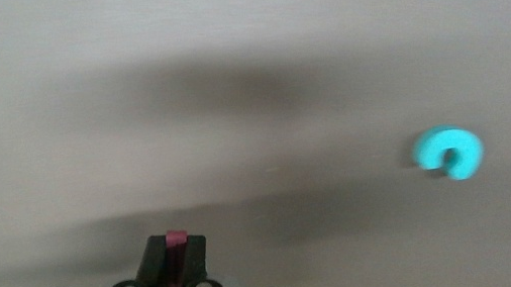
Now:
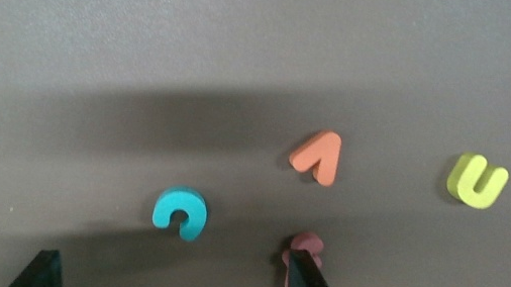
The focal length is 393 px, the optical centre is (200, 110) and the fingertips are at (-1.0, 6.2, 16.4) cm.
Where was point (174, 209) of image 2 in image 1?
[446, 149]
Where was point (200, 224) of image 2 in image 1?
[477, 159]
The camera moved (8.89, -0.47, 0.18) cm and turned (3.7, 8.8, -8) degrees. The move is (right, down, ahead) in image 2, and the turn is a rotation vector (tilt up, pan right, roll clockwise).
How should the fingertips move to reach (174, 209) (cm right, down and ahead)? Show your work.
Match in image 1: (446, 149)
Lens distortion: small
With the camera's turn undone = (446, 149) rotated by (-3.7, -8.8, 8) degrees = (362, 199)
Shift in x = 362 - 174 = 188 px
Pixels from centre = 362 - 200 = 162 px
Depth = (focal length × move right - pixels from centre × move ahead) / shift = (393 × 8.89 - 162 × 0.18) / 188 = (3493.77 - 29.16) / 188 = 3464.61 / 188 = 18.4 cm
Right of the camera = (x - centre x) × depth / focal length = (174 - 200) × 18.4 / 393 = -1.2 cm
Down from the camera = (y - centre y) × depth / focal length = (209 - 110) × 18.4 / 393 = 4.6 cm
From the fingertips = (right, down, depth) - fingertips = (-1.2, 4.6, 18.4) - (-1.0, 6.2, 16.4) = (-0.2, -1.6, 2.0) cm
Would closing now pinch that exact spot? no
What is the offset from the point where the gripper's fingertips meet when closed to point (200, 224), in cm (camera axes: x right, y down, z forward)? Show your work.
Match in image 1: (477, 159)
Lens distortion: small
With the camera's turn undone = (477, 159) rotated by (-3.7, -8.8, 8) degrees = (388, 211)
Shift in x = 388 - 200 = 188 px
Pixels from centre = 388 - 200 = 188 px
Depth = (focal length × move right - pixels from centre × move ahead) / shift = (393 × 8.89 - 188 × 0.18) / 188 = (3493.77 - 33.84) / 188 = 3459.93 / 188 = 18.4 cm
Right of the camera = (x - centre x) × depth / focal length = (200 - 200) × 18.4 / 393 = 0.0 cm
Down from the camera = (y - centre y) × depth / focal length = (224 - 110) × 18.4 / 393 = 5.3 cm
From the fingertips = (right, down, depth) - fingertips = (0.0, 5.3, 18.4) - (-1.0, 6.2, 16.4) = (1.0, -0.9, 2.0) cm
Would closing now pinch that exact spot? no
